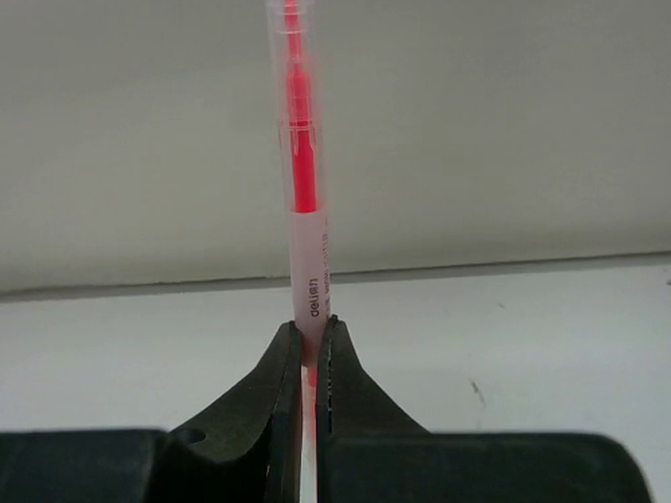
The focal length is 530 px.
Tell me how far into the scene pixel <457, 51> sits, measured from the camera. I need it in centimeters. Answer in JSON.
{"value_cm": 37}
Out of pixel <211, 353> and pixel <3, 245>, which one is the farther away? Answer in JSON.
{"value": "pixel <3, 245>"}
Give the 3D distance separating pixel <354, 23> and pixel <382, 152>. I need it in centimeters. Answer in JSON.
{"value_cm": 10}
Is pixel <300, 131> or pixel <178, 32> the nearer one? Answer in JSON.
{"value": "pixel <300, 131>"}
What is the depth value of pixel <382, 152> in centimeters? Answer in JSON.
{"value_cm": 43}
